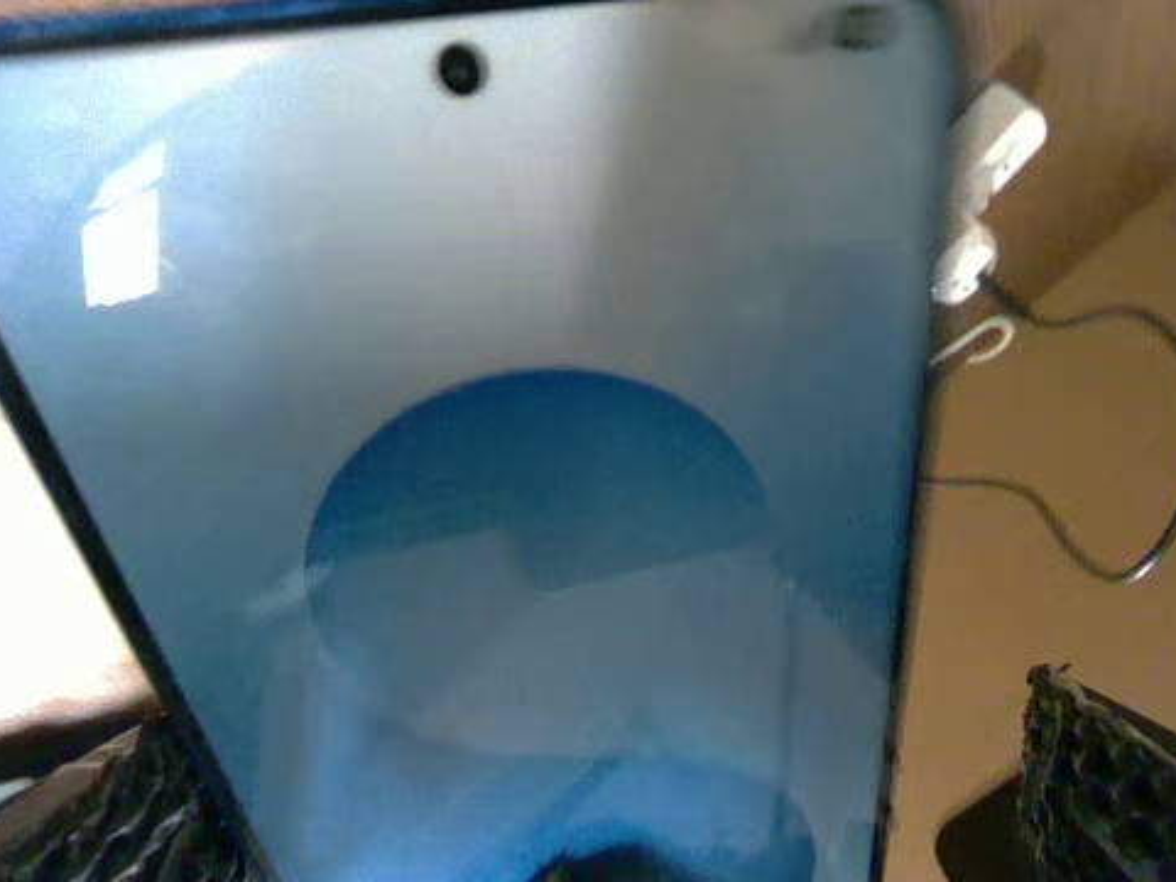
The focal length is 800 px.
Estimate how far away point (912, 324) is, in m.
0.068
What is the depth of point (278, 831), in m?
0.076
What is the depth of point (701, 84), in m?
0.056
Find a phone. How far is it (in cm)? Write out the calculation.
Location: (437, 285)
Edges: (25, 441), (917, 441)
Apparent size = 917 - 25 = 892 px
True size: about 7.3 cm
Distance from the camera = focal length * true size / apparent size = 800 * 7.3 / 892 = 6.5 cm
